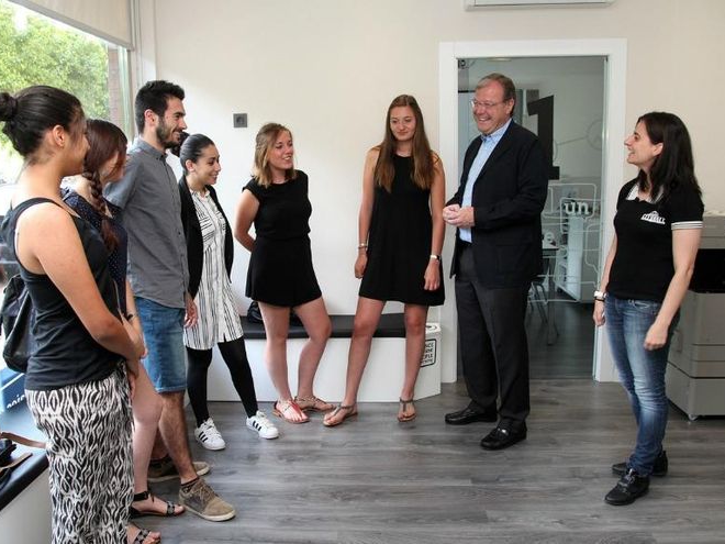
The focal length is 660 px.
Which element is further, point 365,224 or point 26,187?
point 365,224

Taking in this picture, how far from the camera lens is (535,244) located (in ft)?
10.7

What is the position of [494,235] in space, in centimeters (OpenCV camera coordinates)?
(64, -17, 323)

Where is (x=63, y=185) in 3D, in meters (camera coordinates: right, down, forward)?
(-0.98, -0.29, 2.13)

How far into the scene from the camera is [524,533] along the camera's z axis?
2561 mm

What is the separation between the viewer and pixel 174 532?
2.55 meters

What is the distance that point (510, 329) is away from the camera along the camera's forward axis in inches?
130

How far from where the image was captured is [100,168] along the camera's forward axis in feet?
6.84

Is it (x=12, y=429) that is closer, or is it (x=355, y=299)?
(x=12, y=429)

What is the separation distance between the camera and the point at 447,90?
162 inches

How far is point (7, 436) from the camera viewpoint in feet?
6.94

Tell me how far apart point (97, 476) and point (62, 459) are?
12cm

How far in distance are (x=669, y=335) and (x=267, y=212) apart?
6.33 ft

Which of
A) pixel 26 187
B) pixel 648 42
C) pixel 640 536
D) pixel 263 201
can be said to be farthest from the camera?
pixel 648 42

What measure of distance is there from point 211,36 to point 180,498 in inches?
109

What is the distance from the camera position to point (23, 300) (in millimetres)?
1750

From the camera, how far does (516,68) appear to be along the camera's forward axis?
4477 millimetres

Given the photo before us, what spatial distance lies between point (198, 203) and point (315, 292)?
2.90ft

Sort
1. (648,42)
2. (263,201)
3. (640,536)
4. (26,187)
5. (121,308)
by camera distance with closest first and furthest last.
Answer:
(26,187), (121,308), (640,536), (263,201), (648,42)

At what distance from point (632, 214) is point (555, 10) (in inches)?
76.9

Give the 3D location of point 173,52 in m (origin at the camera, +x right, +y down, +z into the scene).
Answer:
(-1.19, -1.38, 4.11)

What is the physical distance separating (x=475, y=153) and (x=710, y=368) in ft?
5.66
